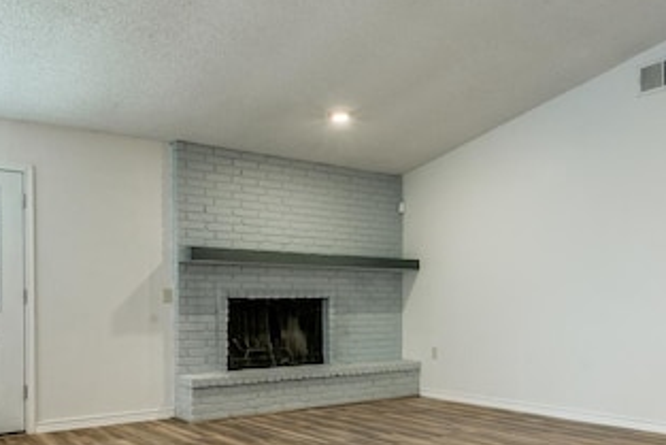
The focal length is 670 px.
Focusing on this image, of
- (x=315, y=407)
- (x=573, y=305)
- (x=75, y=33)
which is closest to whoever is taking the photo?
(x=75, y=33)

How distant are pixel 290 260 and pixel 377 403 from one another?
1.63 meters

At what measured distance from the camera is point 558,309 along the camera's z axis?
5459mm

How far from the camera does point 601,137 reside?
5234mm

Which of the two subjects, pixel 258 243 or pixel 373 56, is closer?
pixel 373 56

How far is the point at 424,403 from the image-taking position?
6393 millimetres

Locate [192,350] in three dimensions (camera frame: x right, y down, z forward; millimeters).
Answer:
(-1194, 1139, 6172)

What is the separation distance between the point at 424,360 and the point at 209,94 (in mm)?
3402

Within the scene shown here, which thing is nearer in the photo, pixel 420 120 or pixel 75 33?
pixel 75 33

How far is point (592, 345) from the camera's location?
16.8 feet

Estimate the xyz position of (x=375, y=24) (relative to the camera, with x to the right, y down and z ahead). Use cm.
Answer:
(30, -125, 453)

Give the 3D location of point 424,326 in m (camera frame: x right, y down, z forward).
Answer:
(0.98, 1.11, 7.05)

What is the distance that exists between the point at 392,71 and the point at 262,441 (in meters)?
2.86

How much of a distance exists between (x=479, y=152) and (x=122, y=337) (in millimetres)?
3570

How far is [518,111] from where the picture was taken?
5.96 meters

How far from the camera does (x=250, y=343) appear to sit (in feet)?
21.5

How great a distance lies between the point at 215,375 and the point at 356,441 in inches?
69.7

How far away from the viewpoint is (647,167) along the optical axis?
190 inches

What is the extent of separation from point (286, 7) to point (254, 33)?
360 millimetres

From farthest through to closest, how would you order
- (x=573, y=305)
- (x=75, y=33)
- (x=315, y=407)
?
1. (x=315, y=407)
2. (x=573, y=305)
3. (x=75, y=33)

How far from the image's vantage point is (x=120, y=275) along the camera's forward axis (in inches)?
238

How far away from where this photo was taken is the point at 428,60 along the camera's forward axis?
503cm

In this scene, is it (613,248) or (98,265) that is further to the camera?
(98,265)
